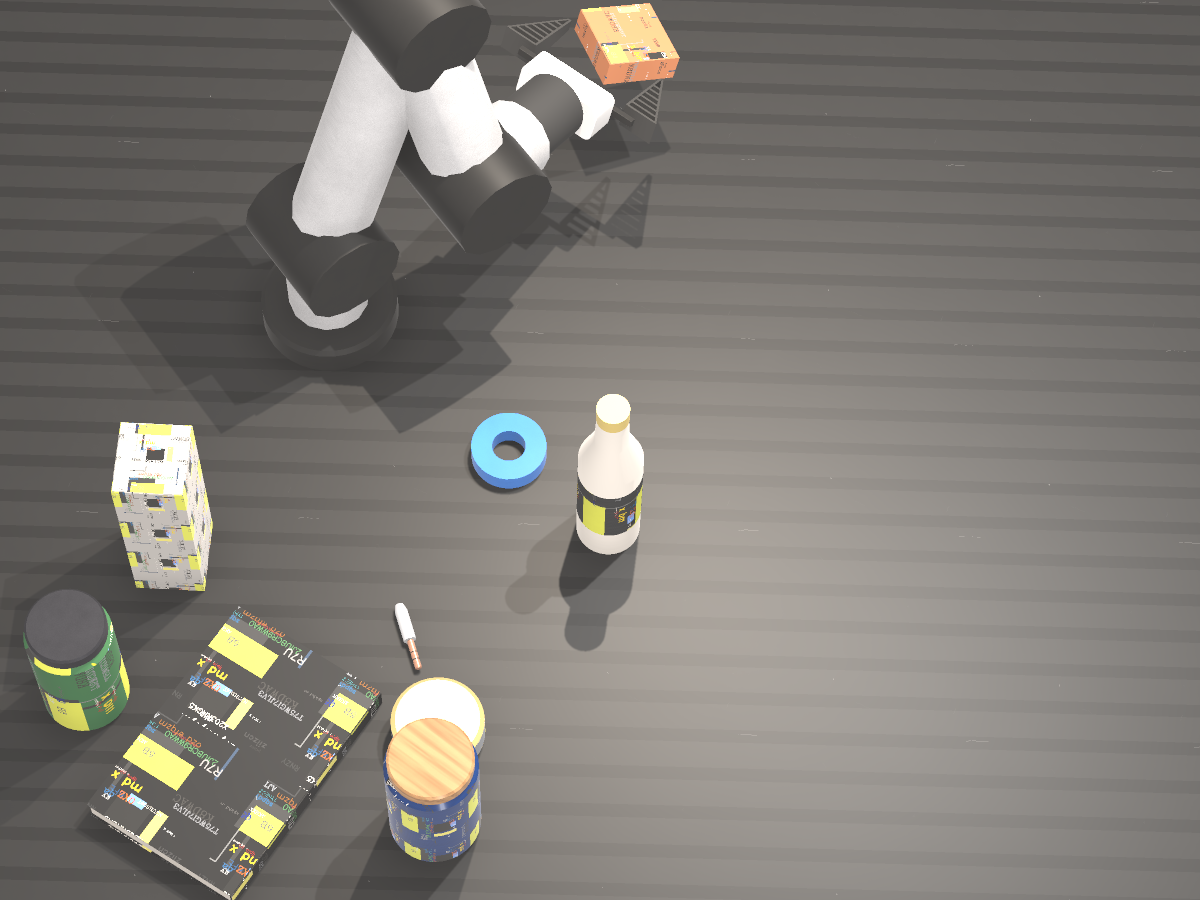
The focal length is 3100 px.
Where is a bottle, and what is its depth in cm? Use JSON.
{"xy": [610, 480], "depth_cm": 278.2}
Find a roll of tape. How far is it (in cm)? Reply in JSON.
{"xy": [504, 432], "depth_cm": 294.9}
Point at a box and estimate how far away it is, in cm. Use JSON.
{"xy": [162, 506], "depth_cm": 273.1}
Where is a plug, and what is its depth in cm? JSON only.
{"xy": [407, 632], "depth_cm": 285.6}
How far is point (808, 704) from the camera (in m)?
2.842
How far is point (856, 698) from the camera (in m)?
2.846
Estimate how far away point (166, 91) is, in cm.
314.4
